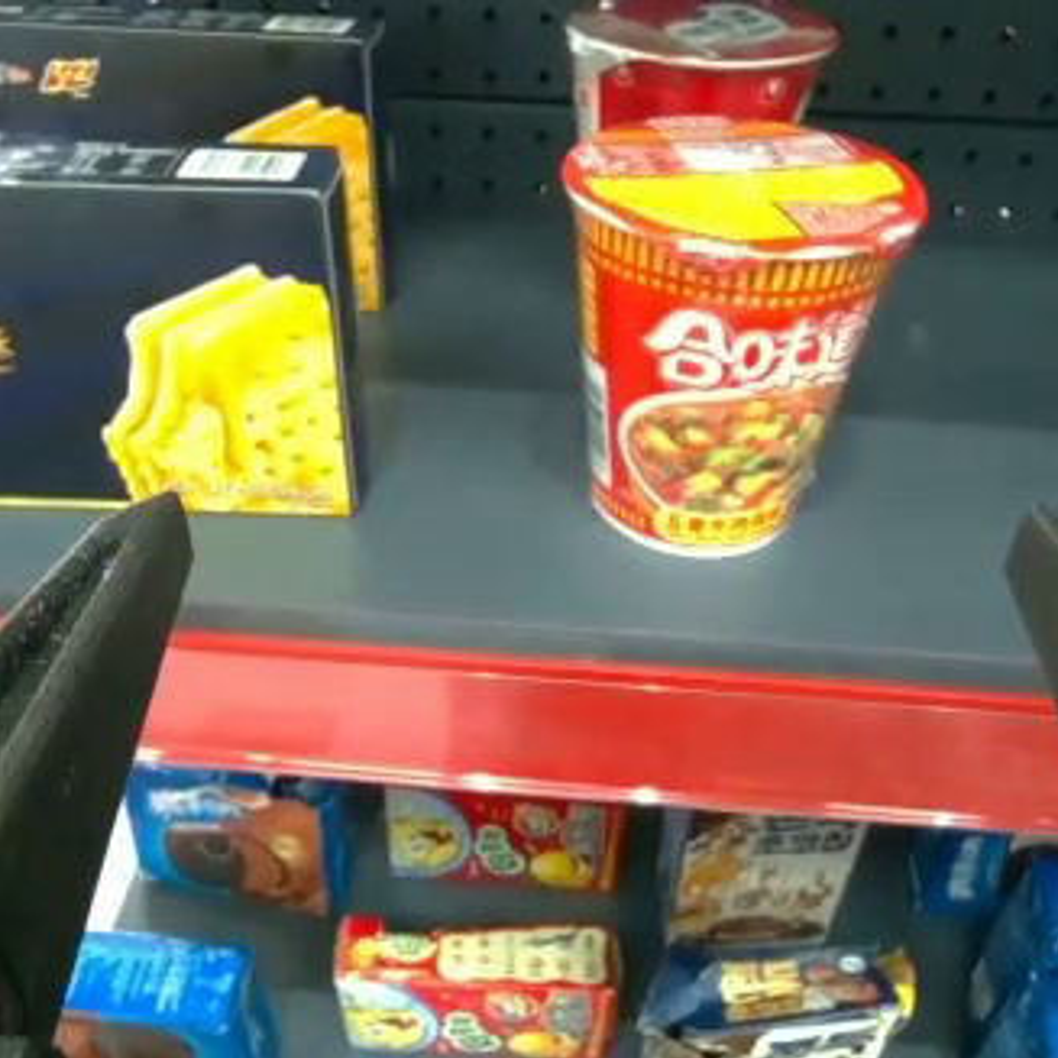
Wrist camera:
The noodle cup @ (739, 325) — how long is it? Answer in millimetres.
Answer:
About 112 millimeters.
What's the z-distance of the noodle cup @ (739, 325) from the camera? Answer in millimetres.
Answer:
About 250 millimeters.
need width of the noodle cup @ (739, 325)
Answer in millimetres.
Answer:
About 73 millimeters.
